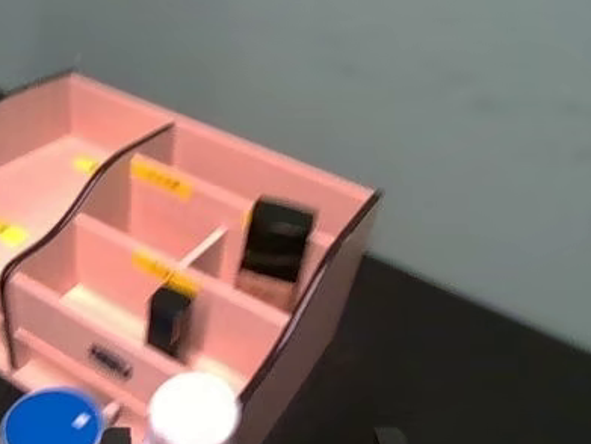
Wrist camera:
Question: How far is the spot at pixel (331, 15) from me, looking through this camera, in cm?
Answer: 52.1 centimeters.

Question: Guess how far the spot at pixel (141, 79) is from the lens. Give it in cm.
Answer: 63.7 centimeters.

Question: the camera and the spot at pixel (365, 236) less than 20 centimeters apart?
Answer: No.

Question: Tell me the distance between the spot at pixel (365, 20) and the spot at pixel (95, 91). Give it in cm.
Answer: 22.9 centimeters.

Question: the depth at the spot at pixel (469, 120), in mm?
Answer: 512 millimeters.

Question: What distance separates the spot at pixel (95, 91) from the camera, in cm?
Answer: 47.2 centimeters.

